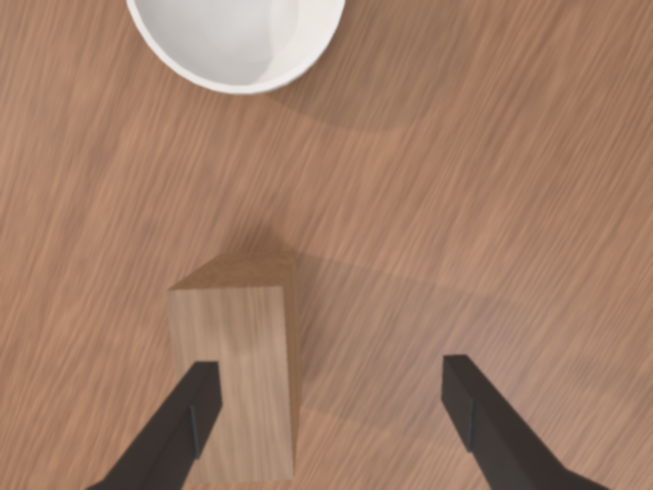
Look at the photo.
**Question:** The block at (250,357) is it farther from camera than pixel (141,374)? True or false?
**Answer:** false

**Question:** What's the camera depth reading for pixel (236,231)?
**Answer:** 7.6 in

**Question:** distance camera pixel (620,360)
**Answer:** 8.2 in

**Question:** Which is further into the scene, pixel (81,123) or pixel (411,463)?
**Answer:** pixel (411,463)

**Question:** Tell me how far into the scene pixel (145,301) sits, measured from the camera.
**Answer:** 7.8 in

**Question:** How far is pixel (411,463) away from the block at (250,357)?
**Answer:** 6.1 in

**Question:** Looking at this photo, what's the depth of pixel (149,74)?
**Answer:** 7.0 in

